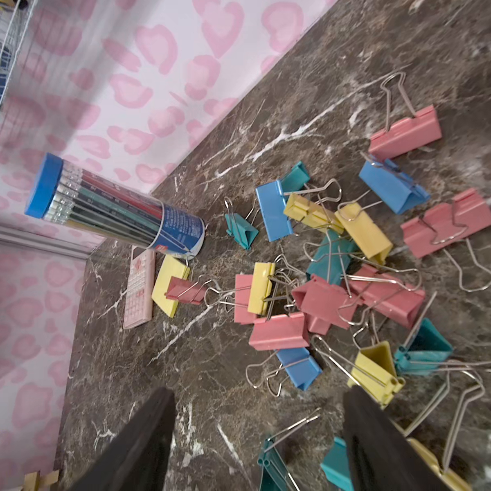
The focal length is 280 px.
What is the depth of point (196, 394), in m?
0.344
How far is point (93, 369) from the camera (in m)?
0.587
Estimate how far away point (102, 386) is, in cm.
53.4
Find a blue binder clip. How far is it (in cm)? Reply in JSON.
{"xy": [271, 200], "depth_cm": 26.6}
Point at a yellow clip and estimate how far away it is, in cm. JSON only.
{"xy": [372, 242], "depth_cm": 21.3}
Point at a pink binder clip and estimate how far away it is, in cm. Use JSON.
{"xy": [413, 131], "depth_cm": 21.9}
